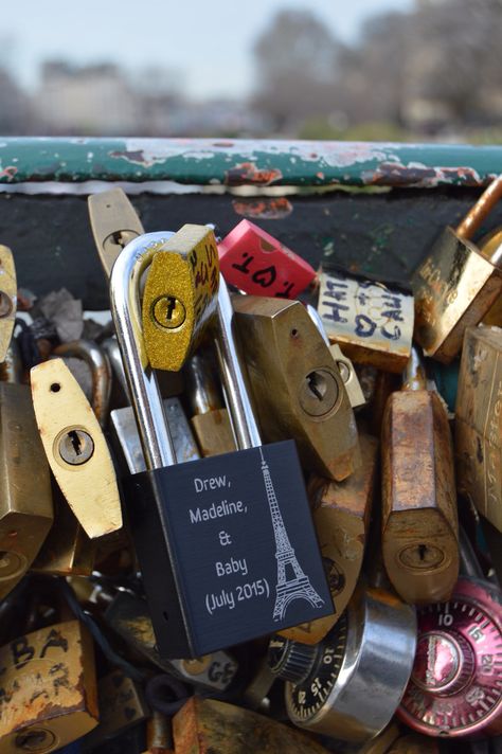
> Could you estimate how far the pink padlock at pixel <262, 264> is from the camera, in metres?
Somewhere near 0.427 metres.
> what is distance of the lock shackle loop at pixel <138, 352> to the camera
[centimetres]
Close to 37.5 centimetres.
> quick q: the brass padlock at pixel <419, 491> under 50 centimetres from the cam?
yes
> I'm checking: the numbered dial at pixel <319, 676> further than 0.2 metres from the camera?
yes
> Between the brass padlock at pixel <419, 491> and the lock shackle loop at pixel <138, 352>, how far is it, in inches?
Around 3.5 inches.
